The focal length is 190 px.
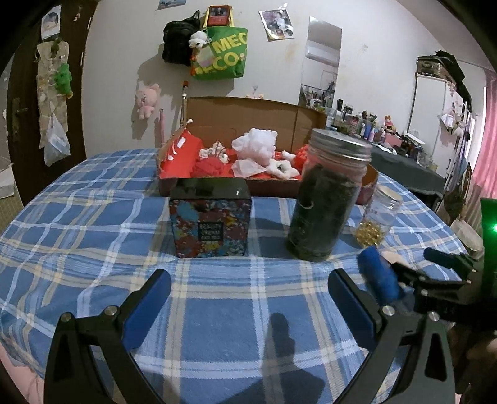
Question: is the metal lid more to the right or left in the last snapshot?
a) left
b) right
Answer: b) right

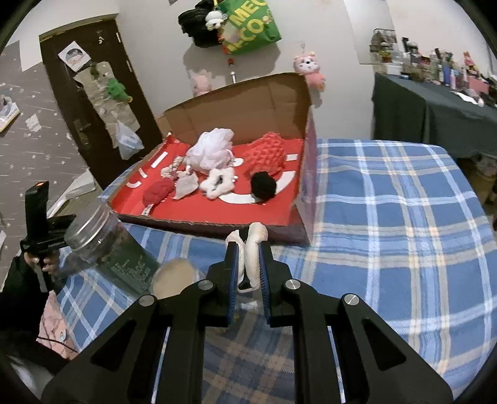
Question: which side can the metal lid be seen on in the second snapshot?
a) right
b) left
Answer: b) left

